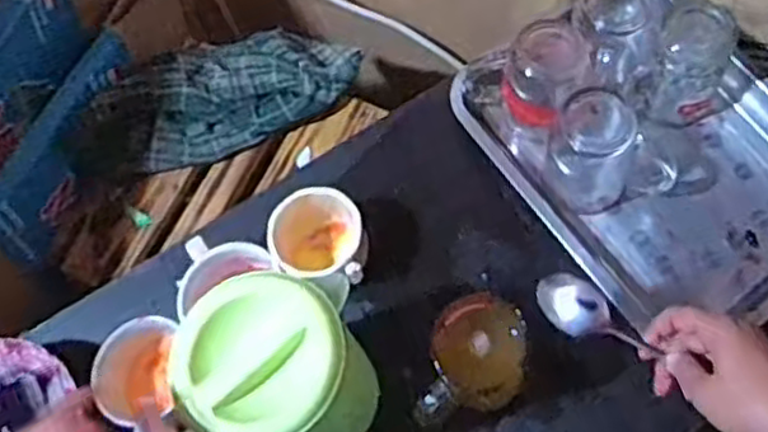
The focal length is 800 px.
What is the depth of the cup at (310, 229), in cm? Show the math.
Edges: (266, 237), (366, 237)
Real size ≈ 8.9 cm
Size in the image = 366 − 266 = 100 px
Distance from the camera = focal length × real size ÷ size in the image = 800 × 8.9 ÷ 100 = 71.2 cm
